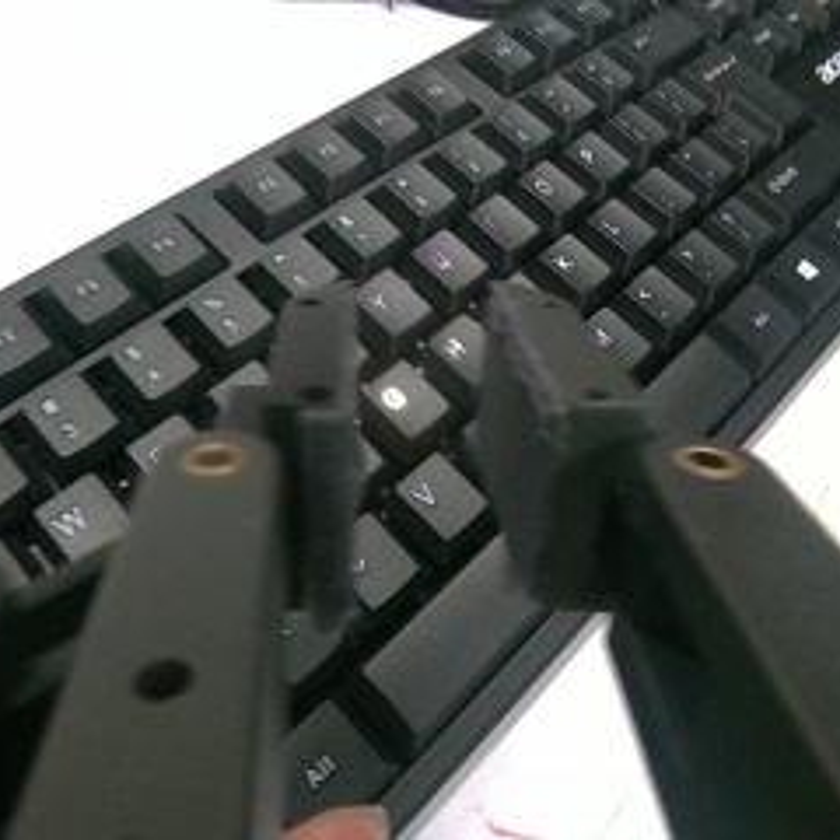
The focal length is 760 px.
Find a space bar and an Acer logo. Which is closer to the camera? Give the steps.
Space bar: pixel (456, 638), depth: about 13.3 cm
Acer logo: pixel (827, 71), depth: about 23.4 cm
Comparison: 13.3 < 23.4
Closer to the camera: space bar
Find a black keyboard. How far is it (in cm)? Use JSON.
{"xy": [694, 162], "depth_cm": 19.7}
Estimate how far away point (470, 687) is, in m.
0.130
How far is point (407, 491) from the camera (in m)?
0.142
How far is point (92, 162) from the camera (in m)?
0.198
